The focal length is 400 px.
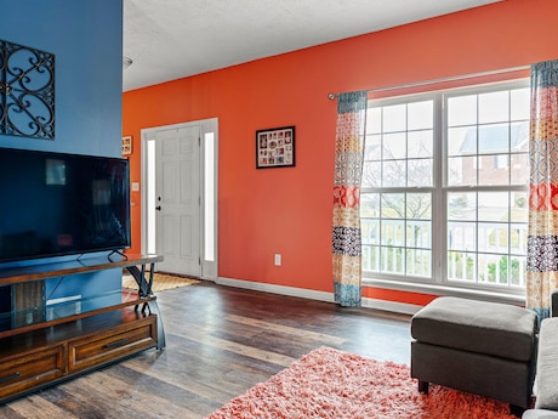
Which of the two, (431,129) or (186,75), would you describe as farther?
(186,75)

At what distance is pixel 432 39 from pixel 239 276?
3.26 m

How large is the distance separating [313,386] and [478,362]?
0.88 m

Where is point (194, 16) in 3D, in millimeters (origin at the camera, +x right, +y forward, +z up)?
(-742, 3576, 1717)

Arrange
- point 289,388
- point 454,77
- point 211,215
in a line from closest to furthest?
point 289,388 < point 454,77 < point 211,215

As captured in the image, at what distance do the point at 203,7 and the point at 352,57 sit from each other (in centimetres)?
148

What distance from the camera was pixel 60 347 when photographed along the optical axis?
232 centimetres

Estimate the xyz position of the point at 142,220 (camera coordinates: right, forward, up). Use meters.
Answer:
(-1.95, 5.88, -0.16)

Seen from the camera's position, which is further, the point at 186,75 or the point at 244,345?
the point at 186,75

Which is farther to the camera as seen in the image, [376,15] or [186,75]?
[186,75]

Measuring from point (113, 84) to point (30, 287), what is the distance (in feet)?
5.25

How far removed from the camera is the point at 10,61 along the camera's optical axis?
2602mm

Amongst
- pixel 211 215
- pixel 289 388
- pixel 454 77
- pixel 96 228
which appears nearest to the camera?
pixel 289 388

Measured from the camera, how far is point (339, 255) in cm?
390

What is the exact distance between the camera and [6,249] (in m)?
2.33

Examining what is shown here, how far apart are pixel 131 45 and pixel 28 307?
292cm

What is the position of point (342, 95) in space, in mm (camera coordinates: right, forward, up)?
(634, 3874, 1124)

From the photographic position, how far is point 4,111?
8.43ft

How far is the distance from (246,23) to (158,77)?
84.0 inches

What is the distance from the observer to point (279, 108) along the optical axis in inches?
175

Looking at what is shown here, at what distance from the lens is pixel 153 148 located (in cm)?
580

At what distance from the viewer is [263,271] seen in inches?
182

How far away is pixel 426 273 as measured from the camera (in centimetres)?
359
